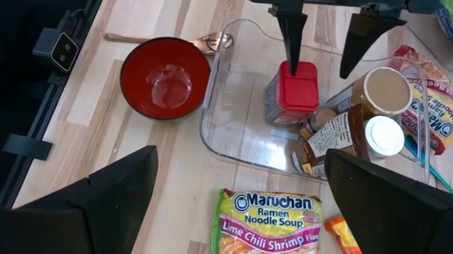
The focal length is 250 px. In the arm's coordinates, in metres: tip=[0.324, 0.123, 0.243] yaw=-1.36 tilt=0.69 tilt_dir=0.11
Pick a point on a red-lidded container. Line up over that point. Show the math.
Red-lidded container: at (291, 91)
Spot straight below the gripper: (211, 187)
Error right in the picture ≈ 0.091 m
Error up in the picture ≈ 0.110 m
Picture right, in the arm's axes = (cos(yaw), sin(yaw)) = (cos(-1.36), sin(-1.36)) = (0.209, -0.978)
Picture up, in the arm's axes = (-sin(yaw), cos(yaw)) = (0.978, 0.209)
Move = error right × picture right + error up × picture up = 0.091 × (0.209, -0.978) + 0.110 × (0.978, 0.209) = (0.127, -0.066) m
New position = tip + move = (0.324, 0.123) + (0.127, -0.066) = (0.451, 0.057) m
Length of the move = √(0.127² + (-0.066)²) = 0.143 m
Lined up already (within 0.02 m)? 0.143 ≥ 0.02, so no
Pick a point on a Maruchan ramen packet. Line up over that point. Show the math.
Maruchan ramen packet: at (267, 222)
Spot straight below the gripper: (211, 187)
Error right in the picture ≈ 0.067 m
Error up in the picture ≈ -0.042 m
Picture right, in the arm's axes = (cos(yaw), sin(yaw)) = (cos(-1.36), sin(-1.36)) = (0.209, -0.978)
Picture up, in the arm's axes = (-sin(yaw), cos(yaw)) = (0.978, 0.209)
Move = error right × picture right + error up × picture up = 0.067 × (0.209, -0.978) + (-0.042) × (0.978, 0.209) = (-0.027, -0.074) m
New position = tip + move = (0.324, 0.123) + (-0.027, -0.074) = (0.297, 0.049) m
Length of the move = √((-0.027)² + (-0.074)²) = 0.079 m
Lined up already (within 0.02 m)? 0.079 ≥ 0.02, so no
